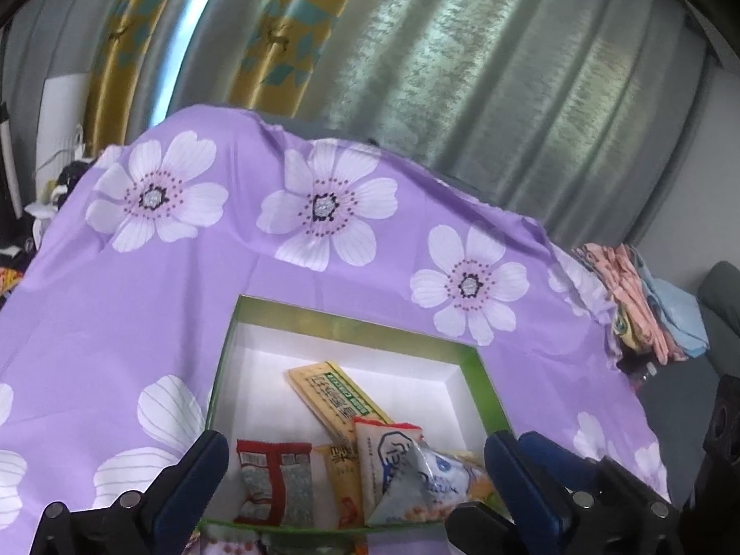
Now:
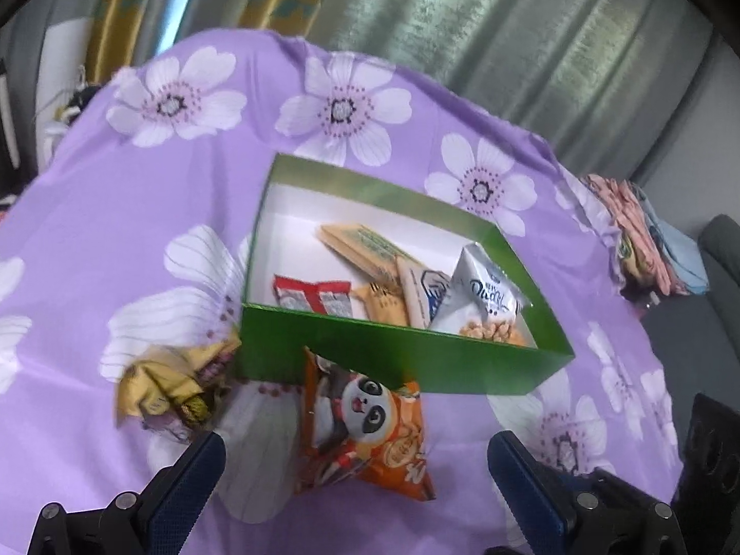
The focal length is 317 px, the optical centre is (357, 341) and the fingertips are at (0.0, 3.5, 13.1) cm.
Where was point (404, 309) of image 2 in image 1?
[358, 480]
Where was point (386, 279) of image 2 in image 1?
[345, 443]
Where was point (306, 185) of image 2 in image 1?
[273, 324]
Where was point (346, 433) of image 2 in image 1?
out of view
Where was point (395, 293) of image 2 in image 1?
[352, 459]
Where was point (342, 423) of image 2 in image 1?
out of view
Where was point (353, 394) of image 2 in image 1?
out of view
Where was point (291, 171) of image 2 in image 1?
[256, 312]
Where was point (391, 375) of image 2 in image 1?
[344, 541]
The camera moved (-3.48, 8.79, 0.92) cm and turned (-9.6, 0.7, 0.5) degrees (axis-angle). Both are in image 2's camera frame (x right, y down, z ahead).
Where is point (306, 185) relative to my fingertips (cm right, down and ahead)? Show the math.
Match in image 1: (273, 324)
Lens distortion: too large to triangulate
Depth: about 28.0 cm
Right of the camera: about -4.9 cm
Down from the camera: about -15.3 cm
Offset = (right, down, depth) - fingertips = (-4.9, -15.3, 28.0) - (0.0, 3.5, 13.1) = (-4.9, -18.8, 14.9) cm
Would closing now pinch that exact spot? no
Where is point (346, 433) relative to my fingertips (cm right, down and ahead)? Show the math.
Match in image 1: out of view, so can't triangulate
Depth: about 14.4 cm
Right of the camera = (x - centre x) * depth / focal length = (346 - 357) * 14.4 / 317 = -0.5 cm
Down from the camera = (y - centre y) * depth / focal length = (433 - 341) * 14.4 / 317 = 4.2 cm
Offset = (right, down, depth) - fingertips = (-0.5, 4.2, 14.4) - (0.0, 3.5, 13.1) = (-0.5, 0.7, 1.3) cm
Would closing now pinch that exact spot? maybe
